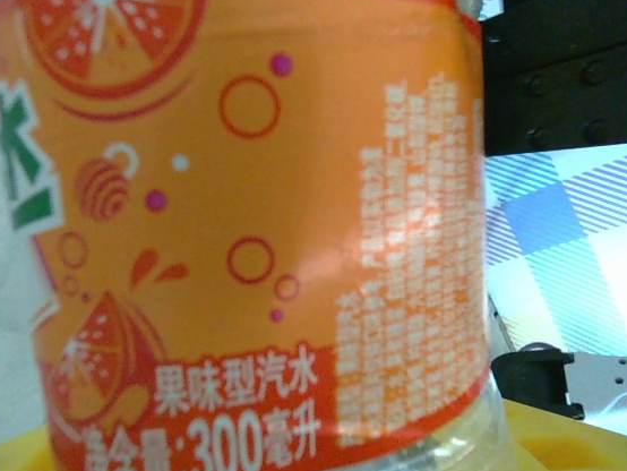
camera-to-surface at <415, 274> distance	64 mm
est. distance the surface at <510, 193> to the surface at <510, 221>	44 mm
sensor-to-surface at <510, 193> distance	660 mm
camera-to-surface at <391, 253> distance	62 mm
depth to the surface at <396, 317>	62 mm
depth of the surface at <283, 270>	56 mm
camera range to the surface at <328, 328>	58 mm
